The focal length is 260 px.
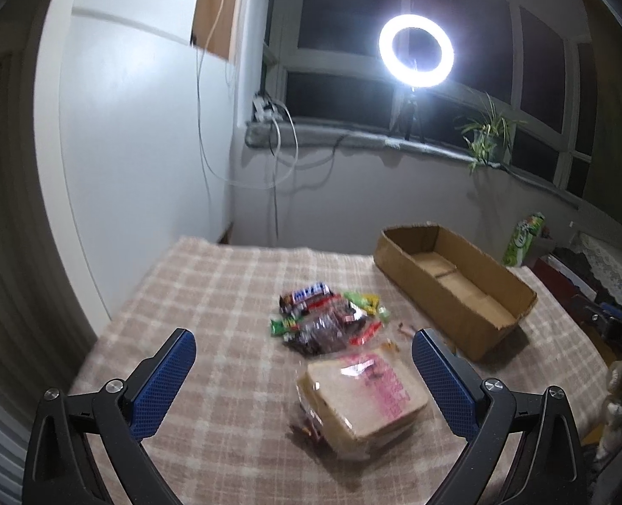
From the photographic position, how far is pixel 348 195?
2.665 ft

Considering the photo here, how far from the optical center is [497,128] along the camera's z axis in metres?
0.651

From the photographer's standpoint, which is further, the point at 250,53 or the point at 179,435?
the point at 250,53

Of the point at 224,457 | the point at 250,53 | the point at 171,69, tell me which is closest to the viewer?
the point at 224,457

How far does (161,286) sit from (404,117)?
2.837 ft

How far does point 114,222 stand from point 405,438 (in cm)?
41.4

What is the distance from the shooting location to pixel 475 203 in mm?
802

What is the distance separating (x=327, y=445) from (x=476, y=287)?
1.248 ft

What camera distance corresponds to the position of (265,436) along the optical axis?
18.1 centimetres

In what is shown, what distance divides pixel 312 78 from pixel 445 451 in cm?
161.8

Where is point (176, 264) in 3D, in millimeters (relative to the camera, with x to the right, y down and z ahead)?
(-215, 20, 379)

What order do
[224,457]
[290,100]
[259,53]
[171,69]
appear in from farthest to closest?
[290,100], [259,53], [171,69], [224,457]

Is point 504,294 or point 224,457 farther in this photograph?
point 504,294

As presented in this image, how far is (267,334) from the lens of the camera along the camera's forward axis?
0.289 metres

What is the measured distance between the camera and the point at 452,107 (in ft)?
4.173

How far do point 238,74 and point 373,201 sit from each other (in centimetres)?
58.6

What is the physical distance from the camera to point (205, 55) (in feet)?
1.367

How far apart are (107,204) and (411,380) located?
38.9 cm

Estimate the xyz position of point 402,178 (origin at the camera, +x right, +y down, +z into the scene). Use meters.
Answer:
(0.293, -0.236, 0.777)

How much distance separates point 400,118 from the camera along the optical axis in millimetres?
767

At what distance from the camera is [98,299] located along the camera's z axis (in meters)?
0.239

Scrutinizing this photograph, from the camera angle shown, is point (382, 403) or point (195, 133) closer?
point (382, 403)

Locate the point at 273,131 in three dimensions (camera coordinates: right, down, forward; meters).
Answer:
(-0.110, -0.360, 0.711)
